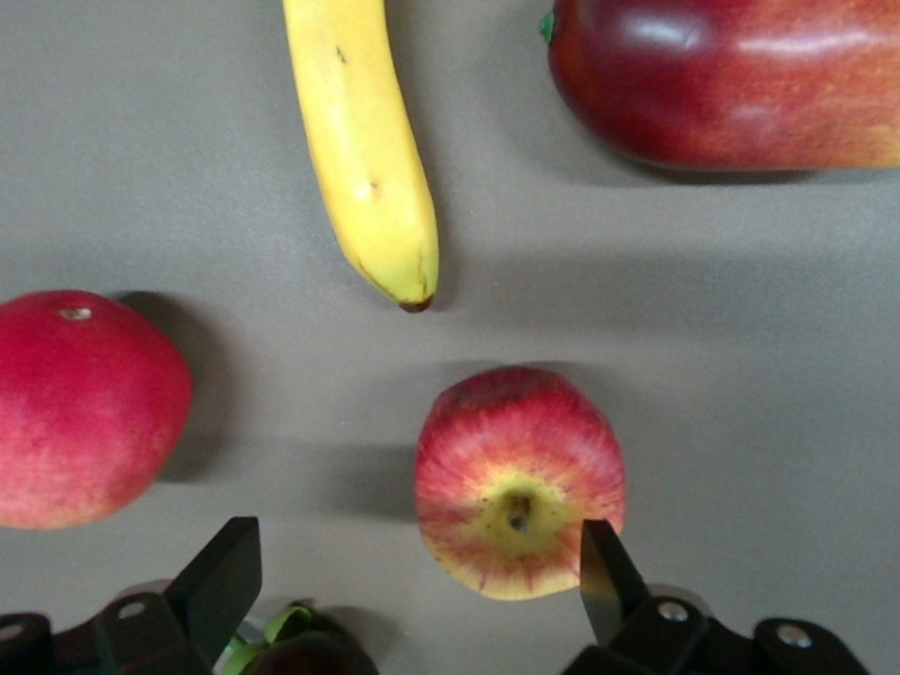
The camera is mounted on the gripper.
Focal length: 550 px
If I drag the red-pink round fruit @ <85, 408> straight toward the apple, which way does it move in the image, right or left?
Options: right | left
Answer: right
In this frame rotated by 180 degrees, is the red-pink round fruit @ <85, 408> to the left or right of the apple?
Options: right | left
Answer: right
